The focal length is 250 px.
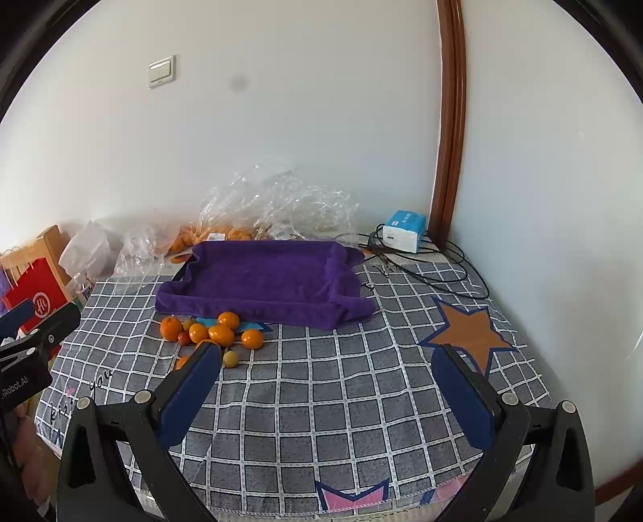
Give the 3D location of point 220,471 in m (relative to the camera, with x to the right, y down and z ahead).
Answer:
(-0.119, 0.223, 0.192)

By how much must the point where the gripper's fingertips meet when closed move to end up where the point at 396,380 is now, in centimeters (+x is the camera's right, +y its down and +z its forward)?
(9.0, 10.5, 16.7)

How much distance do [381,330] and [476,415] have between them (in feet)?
1.034

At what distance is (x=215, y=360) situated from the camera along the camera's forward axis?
0.331ft

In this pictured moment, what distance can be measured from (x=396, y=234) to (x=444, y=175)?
10.22 inches

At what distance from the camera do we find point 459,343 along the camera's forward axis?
346 millimetres

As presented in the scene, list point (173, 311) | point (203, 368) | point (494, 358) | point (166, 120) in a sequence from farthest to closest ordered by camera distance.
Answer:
point (166, 120)
point (173, 311)
point (494, 358)
point (203, 368)

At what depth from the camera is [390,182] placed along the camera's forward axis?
66.2 centimetres

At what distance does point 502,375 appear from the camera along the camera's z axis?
287 millimetres

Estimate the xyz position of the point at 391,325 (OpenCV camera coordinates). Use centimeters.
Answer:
(10.4, 8.4, 38.2)

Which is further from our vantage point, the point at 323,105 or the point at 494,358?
the point at 323,105

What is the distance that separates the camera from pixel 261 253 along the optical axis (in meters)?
0.550

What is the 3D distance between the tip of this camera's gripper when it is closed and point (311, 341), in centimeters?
24.6

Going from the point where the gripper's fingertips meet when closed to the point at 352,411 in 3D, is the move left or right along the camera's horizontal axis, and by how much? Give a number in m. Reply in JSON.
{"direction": "right", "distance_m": 0.030}

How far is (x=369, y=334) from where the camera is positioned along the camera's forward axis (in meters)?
0.371

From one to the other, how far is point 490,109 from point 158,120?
865mm

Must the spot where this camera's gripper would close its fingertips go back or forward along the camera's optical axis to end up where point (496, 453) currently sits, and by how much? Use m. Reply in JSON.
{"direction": "back", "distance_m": 0.088}

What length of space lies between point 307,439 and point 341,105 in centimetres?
69.2

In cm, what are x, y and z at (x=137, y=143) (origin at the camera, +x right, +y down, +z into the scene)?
(-55.6, -38.1, 49.2)

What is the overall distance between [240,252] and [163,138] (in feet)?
1.381

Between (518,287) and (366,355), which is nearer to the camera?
(366,355)

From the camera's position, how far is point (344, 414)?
0.265 meters

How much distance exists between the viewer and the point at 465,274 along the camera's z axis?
20.43 inches

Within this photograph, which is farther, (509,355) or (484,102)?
(484,102)

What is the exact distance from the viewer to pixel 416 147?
0.607 m

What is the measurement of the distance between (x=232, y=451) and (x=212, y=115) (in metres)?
0.708

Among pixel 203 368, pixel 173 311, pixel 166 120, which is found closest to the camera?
pixel 203 368
